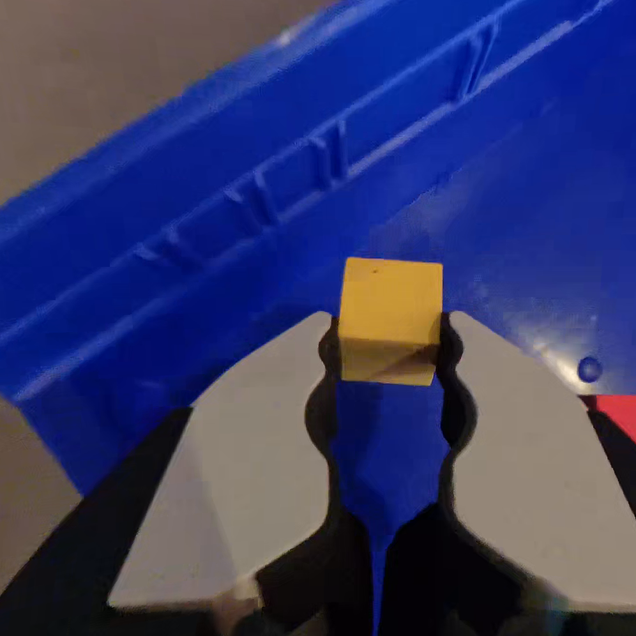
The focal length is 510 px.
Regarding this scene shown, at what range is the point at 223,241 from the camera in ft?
0.458

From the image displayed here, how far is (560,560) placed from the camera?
6.2 cm

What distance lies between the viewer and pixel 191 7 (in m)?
0.218

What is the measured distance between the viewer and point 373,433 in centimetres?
18.4

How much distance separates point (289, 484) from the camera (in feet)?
0.257
